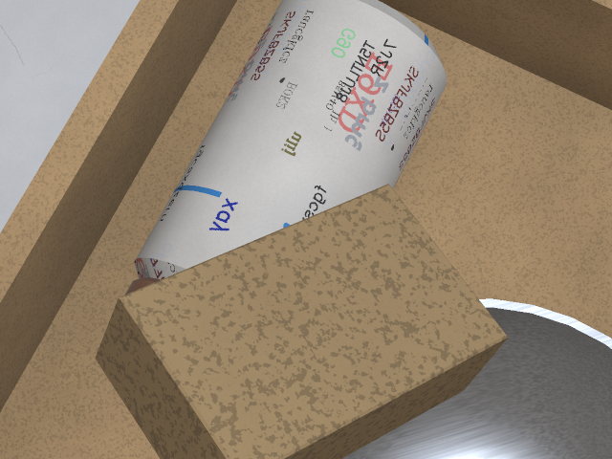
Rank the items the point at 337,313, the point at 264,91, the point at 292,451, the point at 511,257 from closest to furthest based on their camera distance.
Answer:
the point at 292,451, the point at 337,313, the point at 264,91, the point at 511,257

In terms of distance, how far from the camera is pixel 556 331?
1.565ft

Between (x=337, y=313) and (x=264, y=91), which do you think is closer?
(x=337, y=313)

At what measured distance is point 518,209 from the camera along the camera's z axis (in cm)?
53.2

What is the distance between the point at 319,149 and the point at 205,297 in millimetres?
87

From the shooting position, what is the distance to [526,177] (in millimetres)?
536

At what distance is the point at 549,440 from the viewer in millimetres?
499

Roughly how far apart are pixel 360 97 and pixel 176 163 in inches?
3.73

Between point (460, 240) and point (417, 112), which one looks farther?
point (460, 240)

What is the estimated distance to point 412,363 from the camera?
1.342 ft

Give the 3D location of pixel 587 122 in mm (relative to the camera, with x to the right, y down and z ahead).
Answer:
(112, -42, 544)

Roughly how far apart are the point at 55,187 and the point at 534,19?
0.617ft

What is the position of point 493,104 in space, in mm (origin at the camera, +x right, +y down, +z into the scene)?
(75, -50, 545)

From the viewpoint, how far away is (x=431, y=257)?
43.5 centimetres

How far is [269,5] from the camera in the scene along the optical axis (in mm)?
555

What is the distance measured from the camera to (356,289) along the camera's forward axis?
1.373ft

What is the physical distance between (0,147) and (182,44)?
0.288 ft

